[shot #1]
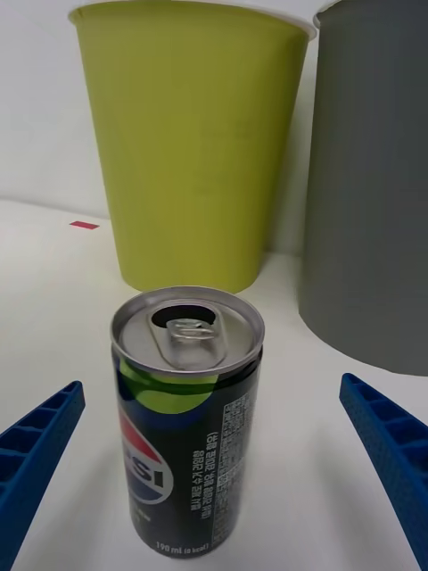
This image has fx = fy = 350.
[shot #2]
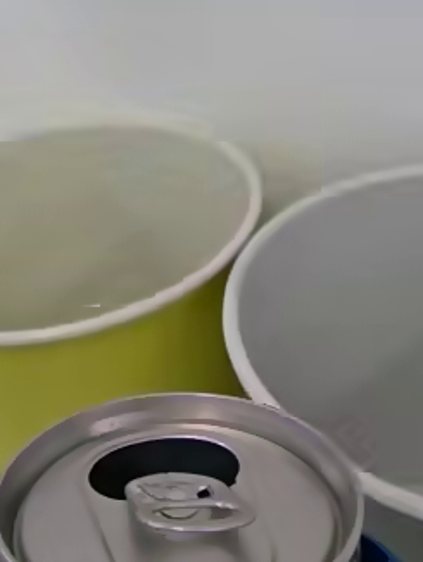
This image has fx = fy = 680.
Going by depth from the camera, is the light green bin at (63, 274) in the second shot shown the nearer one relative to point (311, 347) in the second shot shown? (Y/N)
N
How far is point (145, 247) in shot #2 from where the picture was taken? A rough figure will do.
0.45 m
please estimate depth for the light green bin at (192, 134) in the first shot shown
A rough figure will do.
0.26 m
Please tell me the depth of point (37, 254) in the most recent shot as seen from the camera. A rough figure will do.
0.45 m
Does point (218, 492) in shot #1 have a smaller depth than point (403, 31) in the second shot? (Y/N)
Y
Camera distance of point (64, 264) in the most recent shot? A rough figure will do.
0.45 m
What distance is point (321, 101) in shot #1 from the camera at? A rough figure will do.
0.23 m
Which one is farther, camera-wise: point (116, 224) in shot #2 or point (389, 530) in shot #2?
point (116, 224) in shot #2
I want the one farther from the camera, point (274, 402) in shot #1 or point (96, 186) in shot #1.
point (96, 186) in shot #1
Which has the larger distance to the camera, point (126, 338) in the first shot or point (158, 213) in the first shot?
point (158, 213) in the first shot
